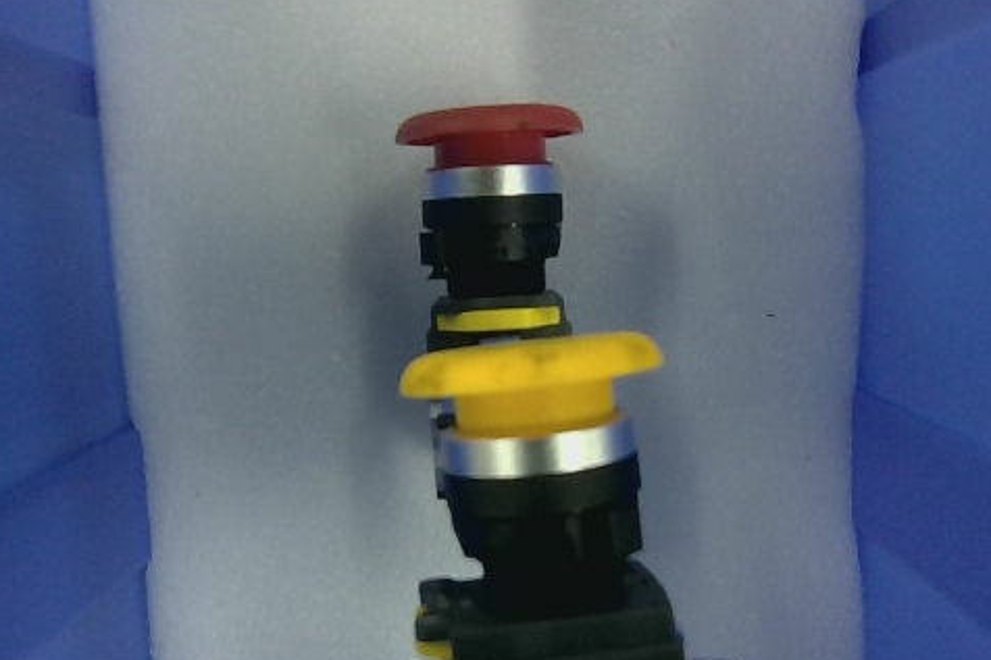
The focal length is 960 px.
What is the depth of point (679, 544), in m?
0.241
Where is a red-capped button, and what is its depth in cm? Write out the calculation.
Position in the image: (498, 132)
Endpoints: (396, 140), (577, 131)
Apparent size = sqrt((577 - 396)^2 + (140 - 131)^2) = 181 px
Actual size: about 3.8 cm
Depth = focal length * actual size / apparent size = 960 * 3.8 / 181 = 20.2 cm
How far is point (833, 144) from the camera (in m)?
0.227
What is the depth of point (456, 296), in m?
0.200
